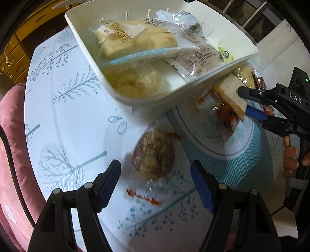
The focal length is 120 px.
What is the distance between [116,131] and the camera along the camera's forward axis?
0.14m

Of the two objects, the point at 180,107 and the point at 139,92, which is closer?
the point at 139,92

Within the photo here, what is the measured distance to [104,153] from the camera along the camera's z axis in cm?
13.3

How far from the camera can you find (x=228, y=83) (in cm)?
14.4

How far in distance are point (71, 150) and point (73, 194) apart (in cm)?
8.2

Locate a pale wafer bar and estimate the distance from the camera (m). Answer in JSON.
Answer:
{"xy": [231, 93], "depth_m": 0.136}

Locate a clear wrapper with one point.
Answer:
(154, 157)

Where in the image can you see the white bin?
(147, 108)

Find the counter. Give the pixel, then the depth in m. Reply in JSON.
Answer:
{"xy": [64, 120], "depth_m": 0.130}

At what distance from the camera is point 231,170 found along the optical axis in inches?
6.29

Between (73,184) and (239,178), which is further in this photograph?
(239,178)

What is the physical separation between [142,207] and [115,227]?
0.05 m

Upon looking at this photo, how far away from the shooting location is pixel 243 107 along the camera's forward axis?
0.434 feet

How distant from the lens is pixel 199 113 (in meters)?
0.17

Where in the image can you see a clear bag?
[135,41]

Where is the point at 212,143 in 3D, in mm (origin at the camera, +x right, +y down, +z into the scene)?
(85, 17, 162)

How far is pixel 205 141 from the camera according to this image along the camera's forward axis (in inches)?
6.30

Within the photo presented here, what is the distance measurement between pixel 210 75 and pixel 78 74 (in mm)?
184

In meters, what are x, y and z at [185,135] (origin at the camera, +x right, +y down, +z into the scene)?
(0.041, 0.006, 0.156)

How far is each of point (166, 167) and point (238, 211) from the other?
7.47 inches

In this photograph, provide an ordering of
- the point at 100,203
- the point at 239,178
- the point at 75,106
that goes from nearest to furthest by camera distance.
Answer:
the point at 100,203
the point at 75,106
the point at 239,178

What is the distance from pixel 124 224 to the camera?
0.12m
